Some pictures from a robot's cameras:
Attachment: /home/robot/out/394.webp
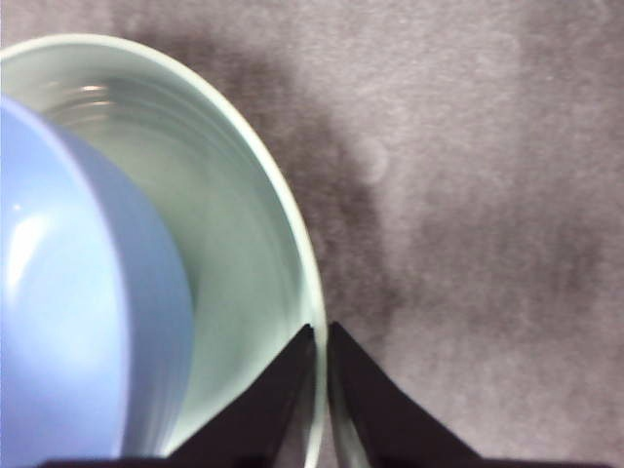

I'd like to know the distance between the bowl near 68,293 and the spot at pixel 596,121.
About 18.1 cm

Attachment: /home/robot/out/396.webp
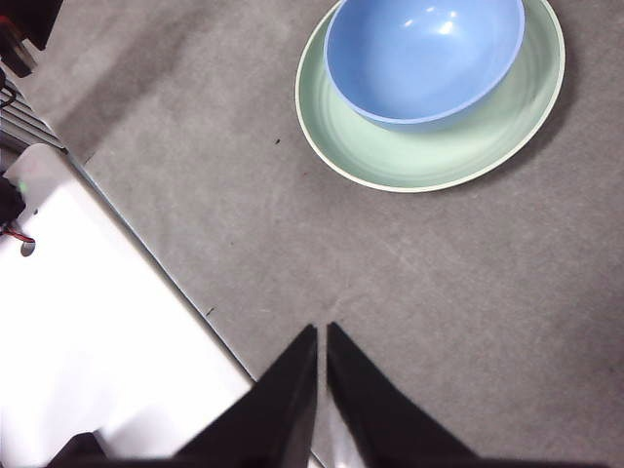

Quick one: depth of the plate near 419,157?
About 34.1 cm

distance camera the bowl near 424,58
About 35.9 cm

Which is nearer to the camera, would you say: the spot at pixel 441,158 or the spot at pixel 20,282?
The spot at pixel 441,158

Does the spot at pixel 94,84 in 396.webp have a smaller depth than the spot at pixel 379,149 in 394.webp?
No

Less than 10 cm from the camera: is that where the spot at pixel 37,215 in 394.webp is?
No

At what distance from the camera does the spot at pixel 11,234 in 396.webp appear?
About 45.0 cm

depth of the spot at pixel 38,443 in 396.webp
About 38.4 cm

